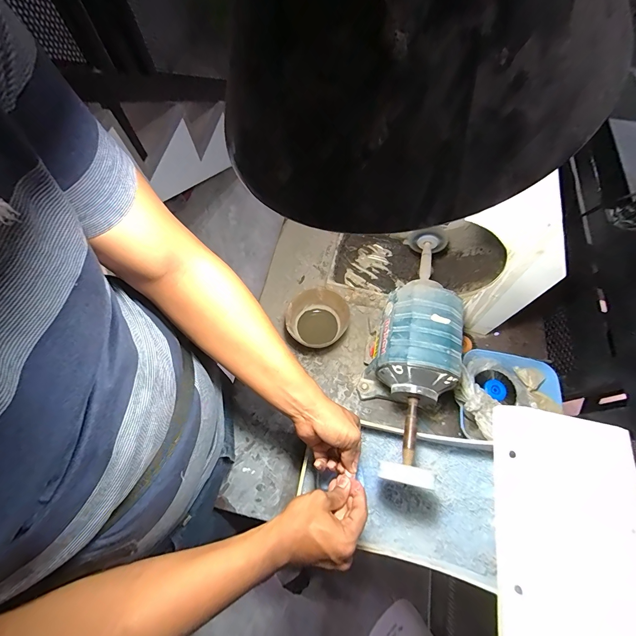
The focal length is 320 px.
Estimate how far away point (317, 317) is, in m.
0.613
